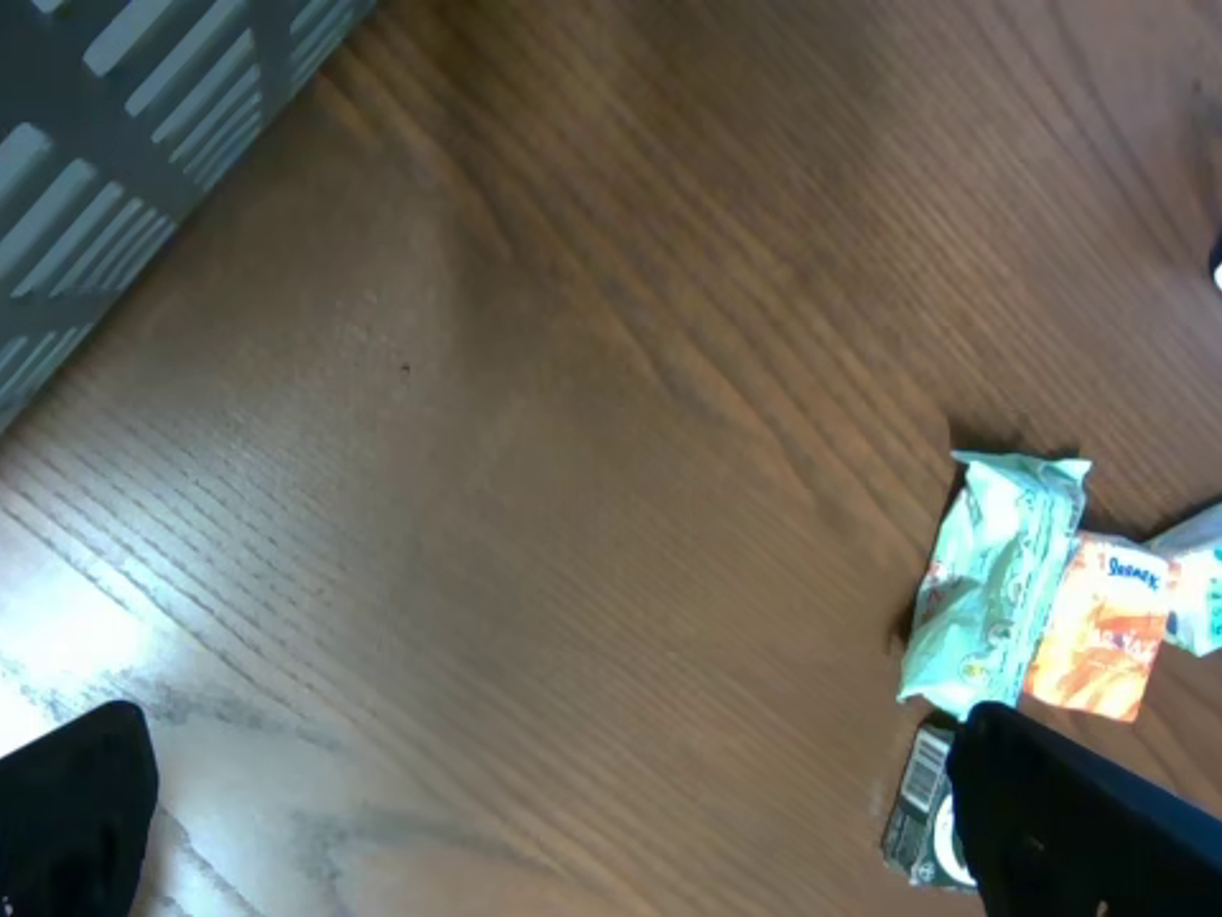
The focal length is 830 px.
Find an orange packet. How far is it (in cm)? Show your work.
Pixel: (1108, 615)
Opposite edges: (1076, 710), (1133, 546)
Span in the image = √((1133 − 1076)² + (710 − 546)²) = 174 px
True span ≈ 7.4 cm
Depth = focal length × true span / span in the image = 830 × 7.4 / 174 = 35.3 cm
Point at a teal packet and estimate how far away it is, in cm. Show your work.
Pixel: (1006, 536)
Opposite edges: (956, 715), (1025, 457)
Span in the image = √((1025 − 956)² + (715 − 457)²) = 267 px
True span ≈ 10.9 cm
Depth = focal length × true span / span in the image = 830 × 10.9 / 267 = 33.9 cm
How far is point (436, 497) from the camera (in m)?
0.305
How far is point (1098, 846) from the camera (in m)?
0.067
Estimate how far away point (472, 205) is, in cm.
29.5
